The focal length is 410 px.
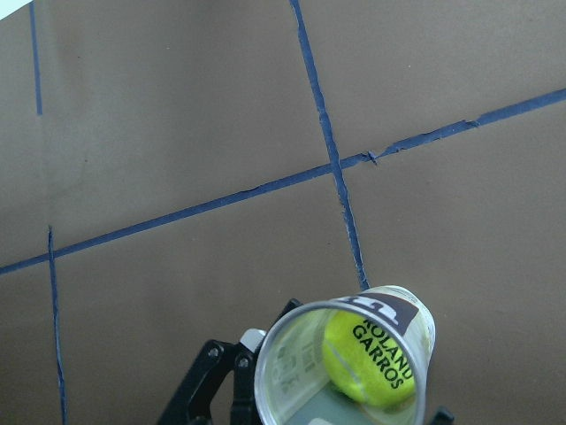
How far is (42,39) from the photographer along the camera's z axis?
0.61 m

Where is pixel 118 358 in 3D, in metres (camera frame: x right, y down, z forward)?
(-0.199, 0.176, 0.490)

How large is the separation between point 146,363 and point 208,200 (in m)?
0.20

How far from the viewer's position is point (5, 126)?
0.62m

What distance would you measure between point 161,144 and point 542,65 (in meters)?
0.41

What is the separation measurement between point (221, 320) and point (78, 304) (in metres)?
0.21

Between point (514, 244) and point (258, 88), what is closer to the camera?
point (514, 244)

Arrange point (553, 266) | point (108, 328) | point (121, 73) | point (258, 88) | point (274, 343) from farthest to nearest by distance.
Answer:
1. point (121, 73)
2. point (108, 328)
3. point (258, 88)
4. point (553, 266)
5. point (274, 343)

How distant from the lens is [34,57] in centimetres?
61.4

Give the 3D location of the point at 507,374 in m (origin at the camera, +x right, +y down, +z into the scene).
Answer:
(0.186, 0.136, 0.339)

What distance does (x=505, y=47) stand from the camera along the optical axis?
1.217 feet

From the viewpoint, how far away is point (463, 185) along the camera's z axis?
0.37 m

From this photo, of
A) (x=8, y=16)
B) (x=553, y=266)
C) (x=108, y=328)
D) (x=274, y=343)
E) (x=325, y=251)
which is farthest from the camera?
(x=8, y=16)

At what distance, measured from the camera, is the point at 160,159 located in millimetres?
502

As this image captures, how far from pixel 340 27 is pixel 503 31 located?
156mm

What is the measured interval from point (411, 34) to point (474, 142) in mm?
126

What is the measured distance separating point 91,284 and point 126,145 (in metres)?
0.18

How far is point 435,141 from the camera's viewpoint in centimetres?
38.4

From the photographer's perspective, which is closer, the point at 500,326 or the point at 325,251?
the point at 500,326

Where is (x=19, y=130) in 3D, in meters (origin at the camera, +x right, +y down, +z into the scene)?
(-0.393, -0.120, 0.606)

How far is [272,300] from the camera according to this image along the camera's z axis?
16.77 inches

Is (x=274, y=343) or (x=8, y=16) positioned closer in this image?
(x=274, y=343)

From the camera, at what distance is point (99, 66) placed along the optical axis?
560 mm
